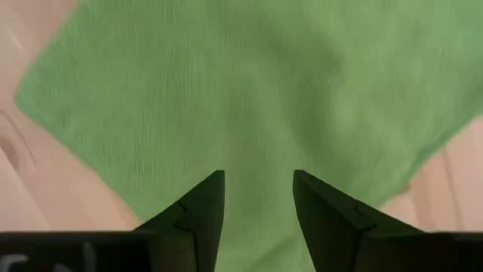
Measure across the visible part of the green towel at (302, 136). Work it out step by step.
Physical span ≈ 24.0 cm
Edge pixels: (56, 136), (450, 136)
Span in pixels = 450 - 56 = 394 px
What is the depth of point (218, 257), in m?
0.158
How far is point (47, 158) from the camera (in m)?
0.151
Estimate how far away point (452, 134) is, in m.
0.150
